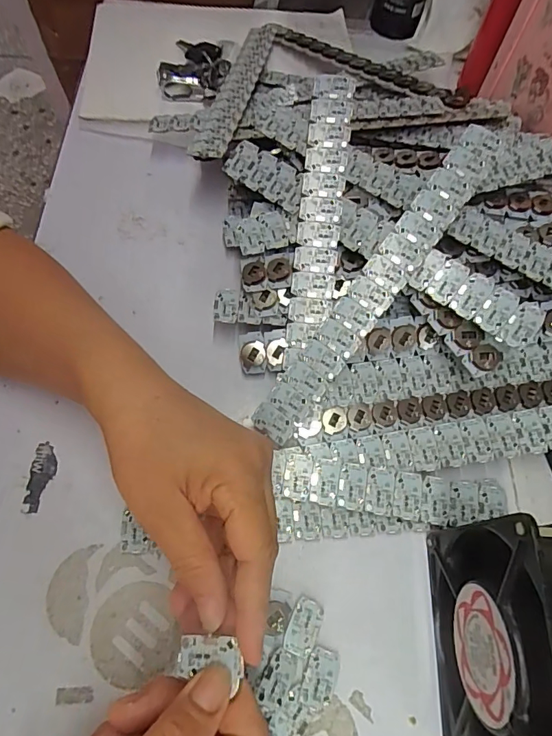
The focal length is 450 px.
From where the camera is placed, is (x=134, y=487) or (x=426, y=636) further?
(x=426, y=636)

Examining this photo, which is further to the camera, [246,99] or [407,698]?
[246,99]

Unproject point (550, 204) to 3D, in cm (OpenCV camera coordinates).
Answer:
(21.0, -12.4, 34.7)

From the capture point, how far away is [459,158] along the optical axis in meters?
0.308

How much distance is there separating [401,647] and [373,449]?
4.75 inches

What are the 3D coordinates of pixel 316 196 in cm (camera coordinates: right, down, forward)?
(2.9, -12.3, 32.5)

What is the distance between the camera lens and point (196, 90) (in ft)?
1.449

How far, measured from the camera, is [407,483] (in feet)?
0.984

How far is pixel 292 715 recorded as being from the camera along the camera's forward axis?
0.829ft

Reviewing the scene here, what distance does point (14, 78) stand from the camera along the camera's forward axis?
1.631 m

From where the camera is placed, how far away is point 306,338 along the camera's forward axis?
318mm

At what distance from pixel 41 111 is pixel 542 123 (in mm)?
1684

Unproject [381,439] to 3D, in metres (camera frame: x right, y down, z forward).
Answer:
(0.073, 0.050, 0.314)

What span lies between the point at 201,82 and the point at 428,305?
0.319 m

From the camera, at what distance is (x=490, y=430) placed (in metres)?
0.313

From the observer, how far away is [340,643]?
0.275 meters

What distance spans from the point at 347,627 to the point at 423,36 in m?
0.589

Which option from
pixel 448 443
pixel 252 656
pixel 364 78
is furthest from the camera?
pixel 364 78

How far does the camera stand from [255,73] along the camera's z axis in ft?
1.429

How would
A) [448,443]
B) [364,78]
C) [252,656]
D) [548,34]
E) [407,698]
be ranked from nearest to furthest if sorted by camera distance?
[252,656] < [407,698] < [448,443] < [548,34] < [364,78]

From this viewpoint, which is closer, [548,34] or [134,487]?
[134,487]

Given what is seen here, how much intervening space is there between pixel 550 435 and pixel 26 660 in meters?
0.354

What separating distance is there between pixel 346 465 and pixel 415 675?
12.8 centimetres
